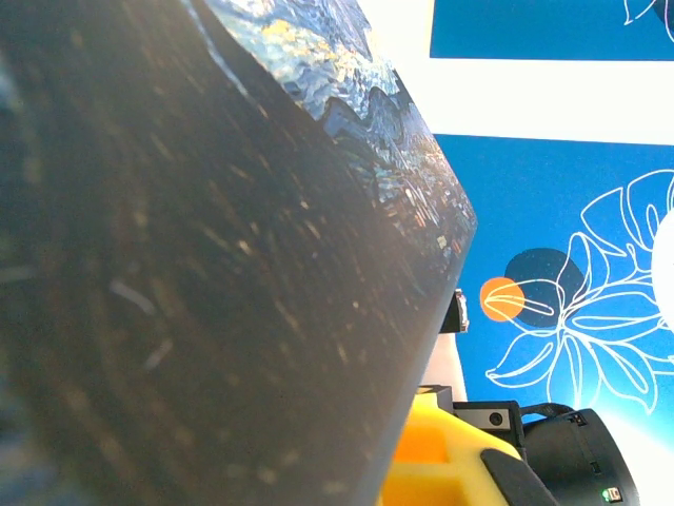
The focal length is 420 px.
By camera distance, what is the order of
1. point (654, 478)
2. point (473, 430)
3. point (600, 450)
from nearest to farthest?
point (473, 430) < point (600, 450) < point (654, 478)

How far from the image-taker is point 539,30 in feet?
1.93

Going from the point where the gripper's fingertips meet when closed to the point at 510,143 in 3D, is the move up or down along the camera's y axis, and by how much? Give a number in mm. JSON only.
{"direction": "up", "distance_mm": 191}

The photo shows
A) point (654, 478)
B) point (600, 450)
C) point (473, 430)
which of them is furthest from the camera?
point (654, 478)

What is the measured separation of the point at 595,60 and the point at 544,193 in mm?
197

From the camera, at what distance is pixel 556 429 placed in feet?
0.77

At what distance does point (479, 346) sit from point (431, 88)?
0.38m

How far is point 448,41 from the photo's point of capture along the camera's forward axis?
23.98 inches

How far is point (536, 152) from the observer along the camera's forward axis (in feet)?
1.92

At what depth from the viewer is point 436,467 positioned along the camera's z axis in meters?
0.06

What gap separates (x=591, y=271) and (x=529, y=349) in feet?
0.45

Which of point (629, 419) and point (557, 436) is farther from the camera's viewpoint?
point (629, 419)

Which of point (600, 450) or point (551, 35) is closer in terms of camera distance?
point (600, 450)

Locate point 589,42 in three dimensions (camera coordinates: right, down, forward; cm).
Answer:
(35.3, -29.4, 57.5)

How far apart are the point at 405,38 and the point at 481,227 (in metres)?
0.30

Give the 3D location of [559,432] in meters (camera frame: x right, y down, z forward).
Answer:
(0.127, 0.103, 0.234)

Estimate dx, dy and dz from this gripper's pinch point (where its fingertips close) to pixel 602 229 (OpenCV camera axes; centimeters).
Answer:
(36.4, -6.7, 47.3)

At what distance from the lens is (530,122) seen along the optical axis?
587 millimetres

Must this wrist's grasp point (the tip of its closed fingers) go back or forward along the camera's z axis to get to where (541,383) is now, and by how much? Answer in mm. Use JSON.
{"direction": "forward", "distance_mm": 481}

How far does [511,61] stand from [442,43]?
4.02 inches

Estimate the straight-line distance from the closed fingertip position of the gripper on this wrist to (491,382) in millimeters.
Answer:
560

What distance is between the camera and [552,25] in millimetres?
585

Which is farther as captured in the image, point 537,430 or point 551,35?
point 551,35

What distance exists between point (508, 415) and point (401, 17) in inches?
23.87

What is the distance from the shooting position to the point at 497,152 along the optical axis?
1.948 ft

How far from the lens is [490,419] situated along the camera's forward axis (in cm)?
19.4

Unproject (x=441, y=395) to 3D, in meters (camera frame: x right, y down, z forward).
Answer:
(0.040, 0.055, 0.158)
